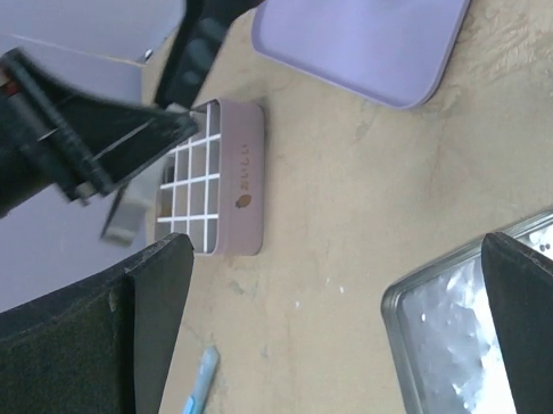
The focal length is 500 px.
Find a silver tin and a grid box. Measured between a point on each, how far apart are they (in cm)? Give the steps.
Silver tin: at (442, 332), depth ≈ 37.4 cm
Grid box: at (208, 179), depth ≈ 57.3 cm
Gap across the image ≈ 26.0 cm
Depth gap = 57.3 − 37.4 = 19.9 cm
Total distance = √(gap across the image² + depth gap²) = √(26.0² + 19.9²) = 32.7 cm
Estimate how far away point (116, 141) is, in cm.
32.8
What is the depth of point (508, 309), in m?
0.127
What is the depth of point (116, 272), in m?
0.107
